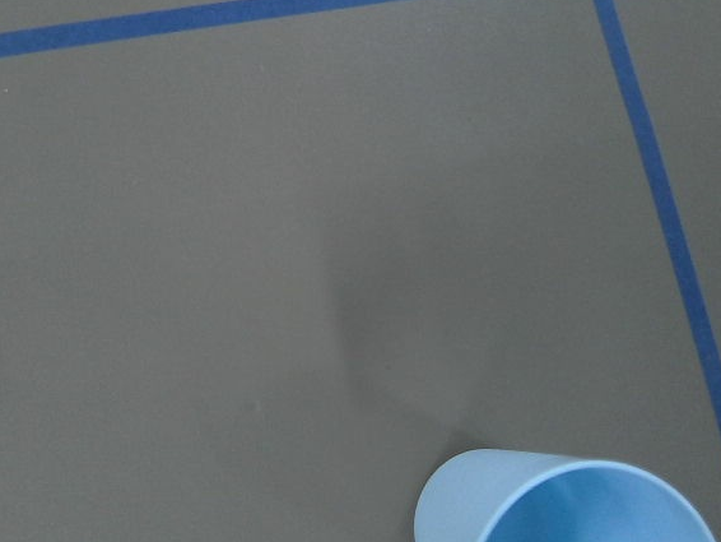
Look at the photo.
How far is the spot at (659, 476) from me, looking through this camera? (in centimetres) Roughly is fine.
26 centimeters
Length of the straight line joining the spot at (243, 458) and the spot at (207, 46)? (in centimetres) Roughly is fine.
17 centimeters
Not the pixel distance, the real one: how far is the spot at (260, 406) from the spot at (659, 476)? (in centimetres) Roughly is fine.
17 centimeters
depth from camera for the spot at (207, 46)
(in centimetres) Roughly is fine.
24 centimeters
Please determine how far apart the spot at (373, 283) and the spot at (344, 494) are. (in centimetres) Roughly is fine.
8 centimeters
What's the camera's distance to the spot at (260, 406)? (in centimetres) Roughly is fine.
23 centimeters
